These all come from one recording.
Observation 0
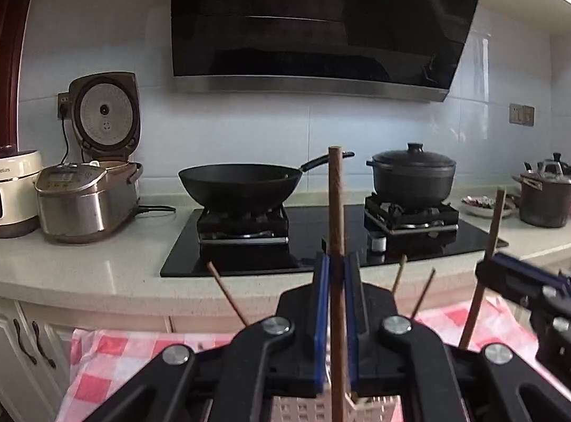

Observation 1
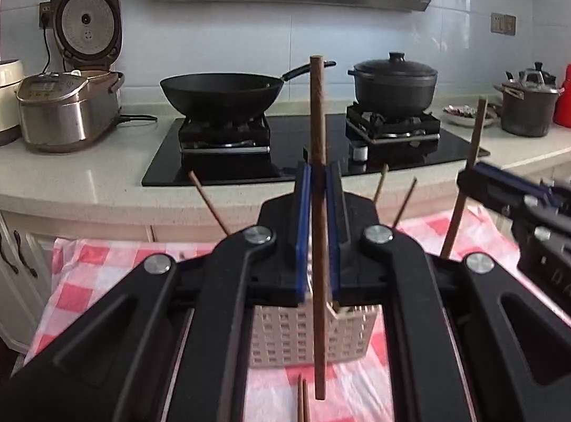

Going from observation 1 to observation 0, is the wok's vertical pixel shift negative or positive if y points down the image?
positive
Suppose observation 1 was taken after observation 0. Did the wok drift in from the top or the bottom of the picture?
the bottom
